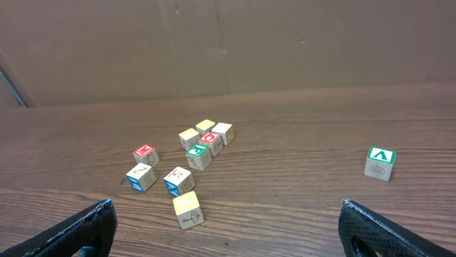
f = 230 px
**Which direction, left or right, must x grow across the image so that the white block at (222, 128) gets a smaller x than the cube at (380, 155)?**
Right

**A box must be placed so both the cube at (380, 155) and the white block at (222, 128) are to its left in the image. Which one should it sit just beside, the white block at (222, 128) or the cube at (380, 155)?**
The cube

